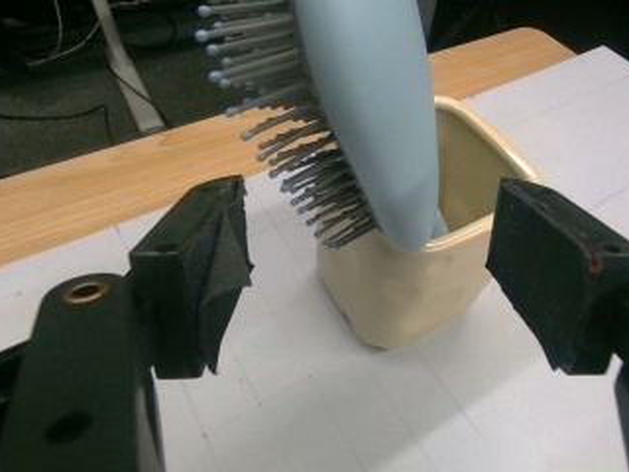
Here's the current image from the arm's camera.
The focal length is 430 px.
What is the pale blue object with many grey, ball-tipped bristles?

The object is a hairbrush.

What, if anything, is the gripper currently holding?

The gripper is not holding anything, as its jaws are open.

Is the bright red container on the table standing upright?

It is upright, but cream rather than red.

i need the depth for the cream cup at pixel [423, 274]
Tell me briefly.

Estimated at 168 millimeters.

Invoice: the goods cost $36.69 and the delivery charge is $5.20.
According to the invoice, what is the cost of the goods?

The goods cost $36.69.

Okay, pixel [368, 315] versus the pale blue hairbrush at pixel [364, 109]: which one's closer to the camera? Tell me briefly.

The pale blue hairbrush at pixel [364, 109].

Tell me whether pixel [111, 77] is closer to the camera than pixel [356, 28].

No.

